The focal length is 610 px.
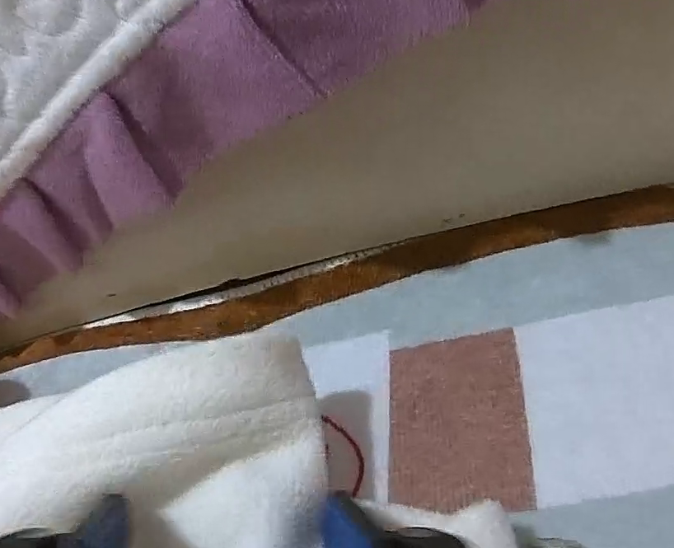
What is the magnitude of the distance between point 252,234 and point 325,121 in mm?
65

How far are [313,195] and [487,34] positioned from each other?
0.297 ft

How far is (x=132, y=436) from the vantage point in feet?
0.46

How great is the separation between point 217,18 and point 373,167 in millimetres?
77

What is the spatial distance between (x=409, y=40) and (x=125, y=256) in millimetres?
154

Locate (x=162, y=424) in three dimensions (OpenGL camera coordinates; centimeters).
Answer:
(-4.2, -3.6, -14.1)

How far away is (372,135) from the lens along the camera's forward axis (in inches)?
8.11

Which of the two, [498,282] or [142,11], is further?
[498,282]

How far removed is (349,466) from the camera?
0.19 meters

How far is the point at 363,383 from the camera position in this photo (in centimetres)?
21.4

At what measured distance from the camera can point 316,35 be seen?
0.17 meters

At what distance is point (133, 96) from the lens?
0.638ft

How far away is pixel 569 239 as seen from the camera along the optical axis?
0.22 meters

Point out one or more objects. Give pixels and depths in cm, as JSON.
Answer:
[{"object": "rug", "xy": [647, 392], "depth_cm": 17.1}, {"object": "purple frill", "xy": [152, 128], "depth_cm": 20.2}]

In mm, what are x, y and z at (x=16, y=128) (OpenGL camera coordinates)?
(-118, 59, -206)

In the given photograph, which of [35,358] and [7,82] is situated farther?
[35,358]

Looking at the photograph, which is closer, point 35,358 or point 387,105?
point 387,105

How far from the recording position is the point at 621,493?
153 mm
